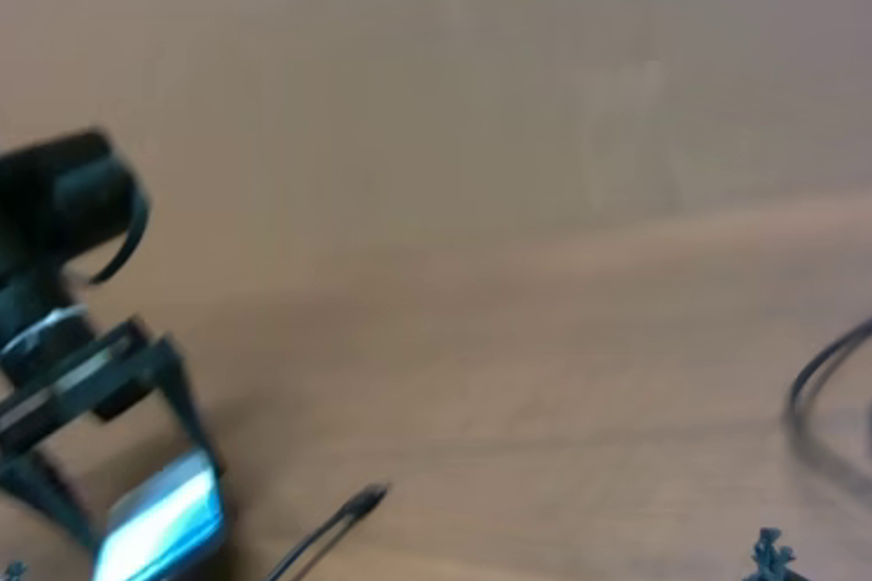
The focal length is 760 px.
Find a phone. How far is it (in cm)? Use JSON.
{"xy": [166, 521], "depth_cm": 38.6}
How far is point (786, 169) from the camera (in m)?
0.55
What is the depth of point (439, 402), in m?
0.49
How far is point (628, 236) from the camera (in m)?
0.60
